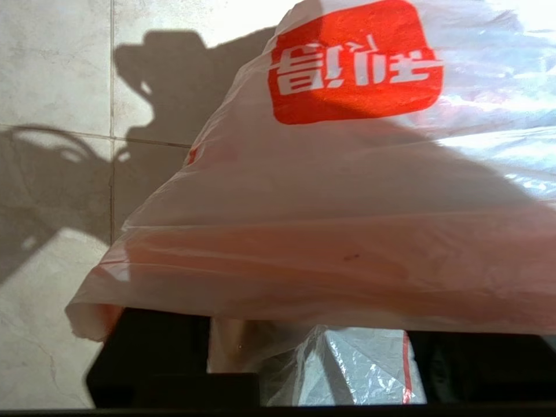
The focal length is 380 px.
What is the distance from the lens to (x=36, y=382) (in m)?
0.409

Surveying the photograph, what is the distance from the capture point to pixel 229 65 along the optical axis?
0.344 metres

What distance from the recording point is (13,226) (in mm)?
357

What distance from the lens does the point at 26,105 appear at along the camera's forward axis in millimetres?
328

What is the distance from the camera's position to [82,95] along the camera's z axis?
0.333 m

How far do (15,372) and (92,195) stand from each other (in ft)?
0.756

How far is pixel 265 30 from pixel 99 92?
16.0 cm

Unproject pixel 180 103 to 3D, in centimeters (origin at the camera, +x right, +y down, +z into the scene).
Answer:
(-9.1, -9.8, 34.7)

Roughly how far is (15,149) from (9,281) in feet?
0.457

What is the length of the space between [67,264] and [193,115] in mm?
202

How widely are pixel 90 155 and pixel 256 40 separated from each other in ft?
0.619

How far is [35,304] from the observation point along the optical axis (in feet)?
1.260

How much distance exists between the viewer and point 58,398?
419mm

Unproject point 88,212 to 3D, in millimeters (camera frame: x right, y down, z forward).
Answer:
(-188, 4, 364)

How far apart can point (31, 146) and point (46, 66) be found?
0.074 m

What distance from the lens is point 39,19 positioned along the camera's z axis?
311 mm

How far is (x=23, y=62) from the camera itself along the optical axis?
0.319 meters

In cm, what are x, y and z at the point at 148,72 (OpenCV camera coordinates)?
(-11.7, -12.3, 33.6)
